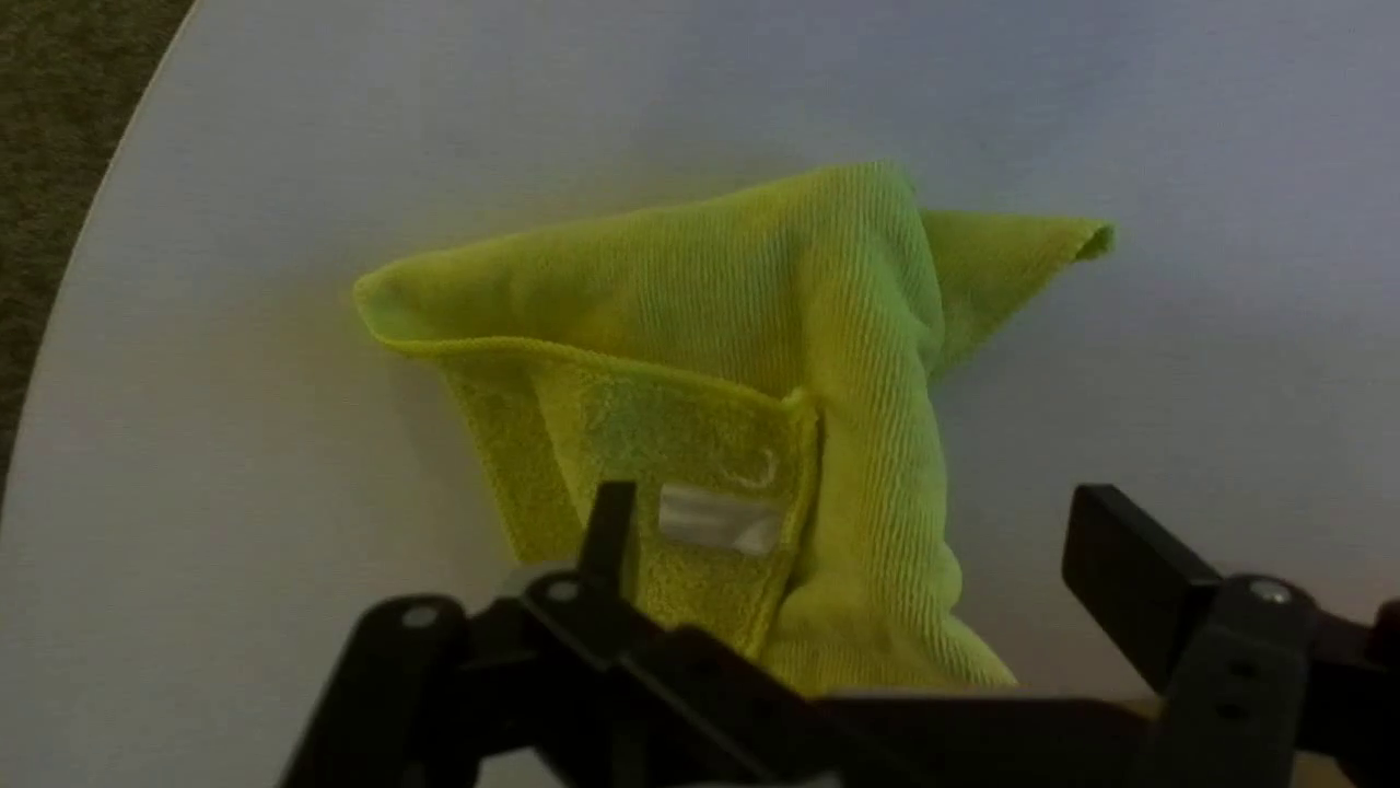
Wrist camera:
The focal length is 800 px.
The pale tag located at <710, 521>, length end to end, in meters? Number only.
0.040
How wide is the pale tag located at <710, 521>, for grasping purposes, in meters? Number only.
0.019
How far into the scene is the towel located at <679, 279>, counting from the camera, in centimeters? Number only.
24.7
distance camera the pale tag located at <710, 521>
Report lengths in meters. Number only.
0.267
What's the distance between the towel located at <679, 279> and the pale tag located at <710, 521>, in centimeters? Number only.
8.1
